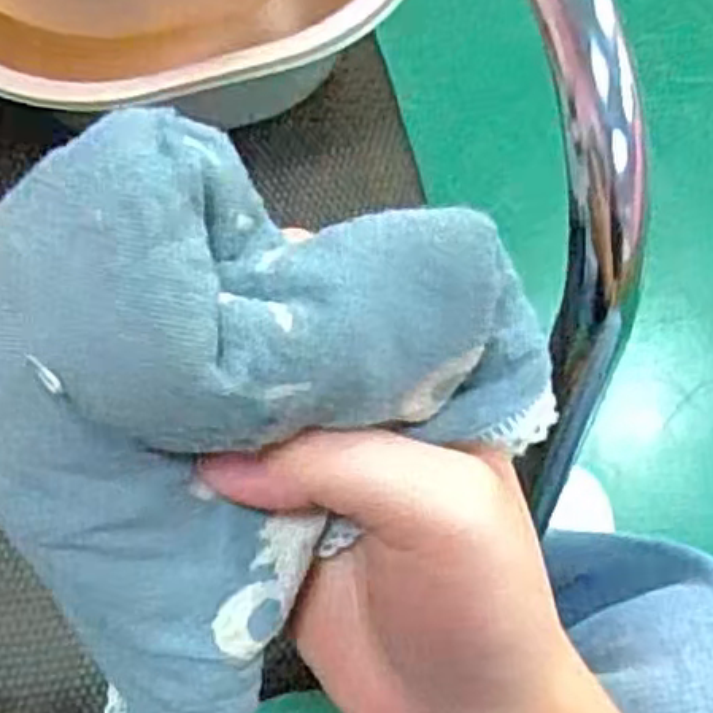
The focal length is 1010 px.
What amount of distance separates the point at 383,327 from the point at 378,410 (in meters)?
0.02

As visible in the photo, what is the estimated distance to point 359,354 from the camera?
18.6cm

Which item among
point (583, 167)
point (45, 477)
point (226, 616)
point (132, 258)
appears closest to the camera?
point (132, 258)

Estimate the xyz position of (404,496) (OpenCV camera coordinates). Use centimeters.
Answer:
(0.9, 2.8, 19.9)

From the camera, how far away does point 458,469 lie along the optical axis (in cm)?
20.2

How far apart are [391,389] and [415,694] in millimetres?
76

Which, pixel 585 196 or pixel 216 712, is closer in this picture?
pixel 216 712

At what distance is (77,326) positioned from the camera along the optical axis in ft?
0.59

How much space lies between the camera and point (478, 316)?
19.2 centimetres

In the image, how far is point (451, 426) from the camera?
0.695ft

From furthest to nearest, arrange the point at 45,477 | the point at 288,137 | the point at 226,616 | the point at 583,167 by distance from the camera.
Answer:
the point at 288,137
the point at 583,167
the point at 226,616
the point at 45,477

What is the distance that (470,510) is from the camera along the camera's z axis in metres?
0.20

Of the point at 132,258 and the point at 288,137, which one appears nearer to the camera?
the point at 132,258

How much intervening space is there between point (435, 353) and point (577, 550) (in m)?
0.33

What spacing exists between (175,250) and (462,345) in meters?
0.06

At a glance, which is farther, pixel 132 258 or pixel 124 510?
pixel 124 510

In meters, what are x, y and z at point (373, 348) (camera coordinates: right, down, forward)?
(0.003, -0.001, 0.187)

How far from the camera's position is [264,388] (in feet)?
0.58

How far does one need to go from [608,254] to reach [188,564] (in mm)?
165

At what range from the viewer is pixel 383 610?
217mm

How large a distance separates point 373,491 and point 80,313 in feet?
0.22

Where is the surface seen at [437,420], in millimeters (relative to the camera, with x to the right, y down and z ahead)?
(17, 13, 212)

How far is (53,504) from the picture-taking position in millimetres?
200
